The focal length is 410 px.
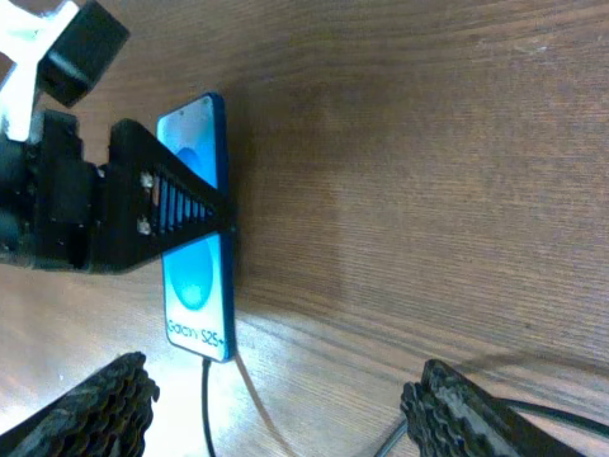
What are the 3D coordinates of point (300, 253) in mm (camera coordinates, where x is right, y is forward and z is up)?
(-3, 258, -15)

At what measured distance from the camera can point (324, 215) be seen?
0.246 meters

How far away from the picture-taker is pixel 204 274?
0.244 meters

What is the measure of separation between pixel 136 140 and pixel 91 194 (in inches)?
1.19

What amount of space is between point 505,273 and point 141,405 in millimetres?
166

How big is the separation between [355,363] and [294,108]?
0.157m

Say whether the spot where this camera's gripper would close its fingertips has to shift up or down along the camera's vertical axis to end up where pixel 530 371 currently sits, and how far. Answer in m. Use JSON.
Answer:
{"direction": "down", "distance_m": 0.030}

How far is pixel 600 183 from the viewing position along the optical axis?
0.172 meters

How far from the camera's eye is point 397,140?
219 millimetres

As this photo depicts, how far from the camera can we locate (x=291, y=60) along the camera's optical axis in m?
0.254

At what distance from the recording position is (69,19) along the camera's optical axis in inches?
7.42

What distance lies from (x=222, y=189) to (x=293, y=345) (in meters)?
0.110

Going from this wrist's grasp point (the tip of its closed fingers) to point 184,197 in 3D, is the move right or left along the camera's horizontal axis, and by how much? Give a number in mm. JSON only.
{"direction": "left", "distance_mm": 57}

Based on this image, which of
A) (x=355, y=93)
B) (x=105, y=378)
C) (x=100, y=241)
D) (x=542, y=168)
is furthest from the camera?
(x=355, y=93)

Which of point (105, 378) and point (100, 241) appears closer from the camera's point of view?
point (105, 378)

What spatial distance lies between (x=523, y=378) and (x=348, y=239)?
108 mm

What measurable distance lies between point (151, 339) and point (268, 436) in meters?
0.138

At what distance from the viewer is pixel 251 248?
280 millimetres

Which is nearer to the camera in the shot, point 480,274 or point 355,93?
point 480,274

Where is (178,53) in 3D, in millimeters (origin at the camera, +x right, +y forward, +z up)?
(-98, 313, 135)

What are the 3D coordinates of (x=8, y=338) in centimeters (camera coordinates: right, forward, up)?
(-40.8, 54.4, -15.1)

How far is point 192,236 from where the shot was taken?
0.675ft

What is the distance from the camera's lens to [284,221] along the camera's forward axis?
263 mm

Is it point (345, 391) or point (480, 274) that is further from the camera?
point (345, 391)

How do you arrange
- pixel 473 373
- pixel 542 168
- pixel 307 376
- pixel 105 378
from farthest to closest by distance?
pixel 307 376 > pixel 473 373 > pixel 542 168 > pixel 105 378

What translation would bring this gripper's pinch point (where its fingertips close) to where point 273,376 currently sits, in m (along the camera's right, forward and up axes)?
(-0.017, 0.182, -0.065)

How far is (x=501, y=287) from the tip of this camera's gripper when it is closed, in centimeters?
13.9
